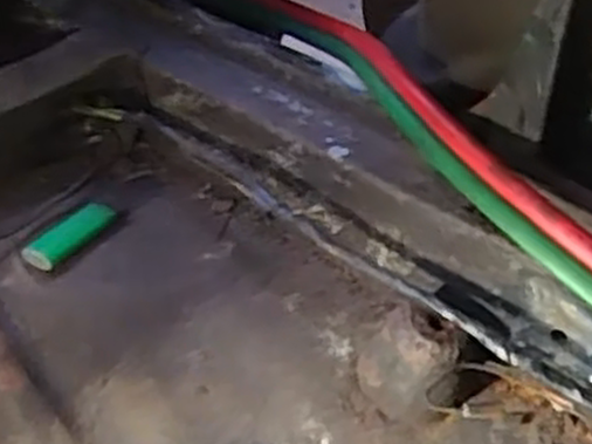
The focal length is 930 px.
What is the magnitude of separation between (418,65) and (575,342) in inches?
8.24

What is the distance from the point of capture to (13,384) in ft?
1.718

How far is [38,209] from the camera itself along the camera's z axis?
0.613 metres

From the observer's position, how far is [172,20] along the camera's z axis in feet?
2.195

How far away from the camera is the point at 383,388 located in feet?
1.763

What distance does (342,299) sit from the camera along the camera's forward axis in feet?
1.923

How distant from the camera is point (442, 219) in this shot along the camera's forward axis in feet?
1.763

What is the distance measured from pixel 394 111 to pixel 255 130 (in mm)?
103

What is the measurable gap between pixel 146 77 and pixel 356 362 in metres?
0.263

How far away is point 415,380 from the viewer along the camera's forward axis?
52.0 centimetres

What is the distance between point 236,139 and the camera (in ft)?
2.059

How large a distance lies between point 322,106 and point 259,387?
0.186 meters

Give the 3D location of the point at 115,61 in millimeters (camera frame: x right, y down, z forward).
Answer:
(-131, -116, 667)

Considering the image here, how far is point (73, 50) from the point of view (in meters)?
0.625

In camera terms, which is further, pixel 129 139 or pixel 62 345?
pixel 129 139

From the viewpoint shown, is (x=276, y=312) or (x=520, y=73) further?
(x=276, y=312)

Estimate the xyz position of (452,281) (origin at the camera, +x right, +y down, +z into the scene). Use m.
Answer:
(0.091, 0.035, 0.548)

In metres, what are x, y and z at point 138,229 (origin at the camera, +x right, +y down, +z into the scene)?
(-0.106, 0.005, 0.627)

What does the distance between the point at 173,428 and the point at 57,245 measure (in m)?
0.142

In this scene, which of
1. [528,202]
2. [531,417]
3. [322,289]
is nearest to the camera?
[528,202]

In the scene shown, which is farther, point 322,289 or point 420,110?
point 322,289

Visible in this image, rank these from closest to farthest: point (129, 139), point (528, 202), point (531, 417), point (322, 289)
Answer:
point (528, 202), point (531, 417), point (322, 289), point (129, 139)

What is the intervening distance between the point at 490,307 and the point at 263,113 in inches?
7.57
